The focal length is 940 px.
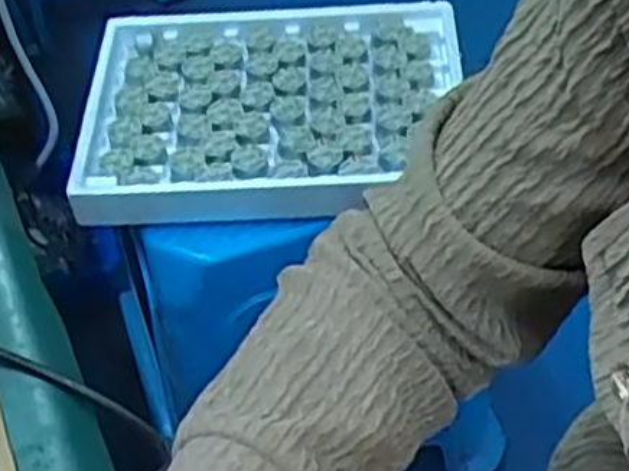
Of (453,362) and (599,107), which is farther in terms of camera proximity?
(453,362)

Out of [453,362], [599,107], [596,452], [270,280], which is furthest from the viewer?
[270,280]

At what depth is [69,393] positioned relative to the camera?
413 mm

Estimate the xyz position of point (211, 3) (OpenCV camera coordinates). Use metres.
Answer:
(-0.212, -0.478, 1.937)

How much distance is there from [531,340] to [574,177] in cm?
10.0

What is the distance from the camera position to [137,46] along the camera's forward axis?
0.918 meters

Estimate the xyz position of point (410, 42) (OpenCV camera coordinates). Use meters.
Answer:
(0.093, -0.188, 0.916)

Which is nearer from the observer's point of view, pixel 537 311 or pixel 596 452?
pixel 537 311

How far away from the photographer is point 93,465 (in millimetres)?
397

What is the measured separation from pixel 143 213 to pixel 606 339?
56.3cm

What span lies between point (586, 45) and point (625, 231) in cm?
5.8

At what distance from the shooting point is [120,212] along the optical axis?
803 millimetres

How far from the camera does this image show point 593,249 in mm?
306

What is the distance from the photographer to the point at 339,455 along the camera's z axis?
12.96 inches

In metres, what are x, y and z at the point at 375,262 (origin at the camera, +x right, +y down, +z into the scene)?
(0.025, 0.011, 0.376)

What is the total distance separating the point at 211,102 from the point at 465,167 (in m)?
0.573

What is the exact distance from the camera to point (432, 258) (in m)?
0.345

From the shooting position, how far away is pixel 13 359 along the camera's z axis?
42.7cm

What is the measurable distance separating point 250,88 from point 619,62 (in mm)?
630

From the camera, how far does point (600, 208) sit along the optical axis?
0.308 m

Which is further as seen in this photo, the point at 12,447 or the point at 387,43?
the point at 387,43

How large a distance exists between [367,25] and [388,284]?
0.605m

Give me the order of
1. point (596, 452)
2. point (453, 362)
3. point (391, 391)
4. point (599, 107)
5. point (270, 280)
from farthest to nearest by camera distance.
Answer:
point (270, 280), point (596, 452), point (453, 362), point (391, 391), point (599, 107)
